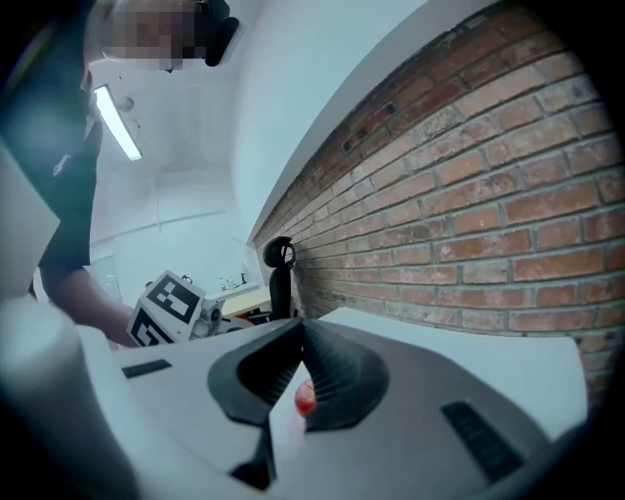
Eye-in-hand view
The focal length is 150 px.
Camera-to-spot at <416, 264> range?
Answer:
1.1 ft
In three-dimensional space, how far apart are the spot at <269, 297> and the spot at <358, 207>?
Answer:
3.6 ft
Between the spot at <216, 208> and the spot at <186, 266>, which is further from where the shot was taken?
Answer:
The spot at <216, 208>
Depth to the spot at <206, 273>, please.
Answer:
6.2 ft
